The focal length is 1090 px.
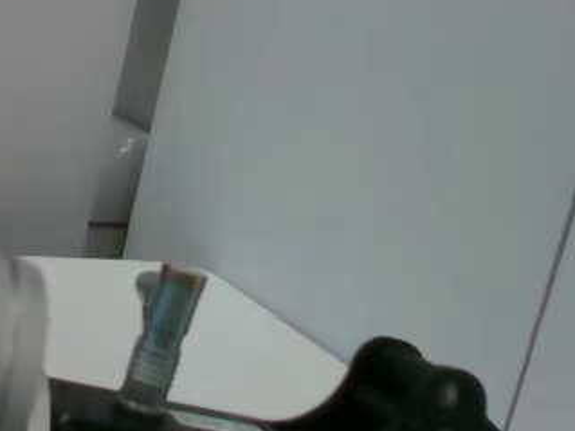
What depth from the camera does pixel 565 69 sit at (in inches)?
23.18

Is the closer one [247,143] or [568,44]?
[568,44]

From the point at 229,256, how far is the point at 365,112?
18.7 cm

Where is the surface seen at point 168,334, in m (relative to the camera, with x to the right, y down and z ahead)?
(-0.019, 0.019, 0.171)

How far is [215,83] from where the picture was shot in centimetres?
86.7

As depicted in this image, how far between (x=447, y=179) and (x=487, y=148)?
3.5 cm

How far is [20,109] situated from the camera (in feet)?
2.802

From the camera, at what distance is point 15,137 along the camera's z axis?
85.9cm

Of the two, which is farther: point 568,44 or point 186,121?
point 186,121

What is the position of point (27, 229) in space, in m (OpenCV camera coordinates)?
(-0.214, 0.012, 0.893)

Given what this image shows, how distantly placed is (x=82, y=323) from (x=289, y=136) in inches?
8.07

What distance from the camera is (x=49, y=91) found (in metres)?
0.866

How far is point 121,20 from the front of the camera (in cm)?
88.8

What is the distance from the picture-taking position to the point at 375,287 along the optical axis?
2.312 ft

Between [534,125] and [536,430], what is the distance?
0.539ft

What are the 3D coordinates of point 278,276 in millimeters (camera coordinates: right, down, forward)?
(-7, 44, 792)

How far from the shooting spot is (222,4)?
86.3 centimetres

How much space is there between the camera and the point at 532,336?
60.2 cm

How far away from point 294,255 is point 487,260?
184mm

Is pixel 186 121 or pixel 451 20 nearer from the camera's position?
pixel 451 20

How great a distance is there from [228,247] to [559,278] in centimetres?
32.0
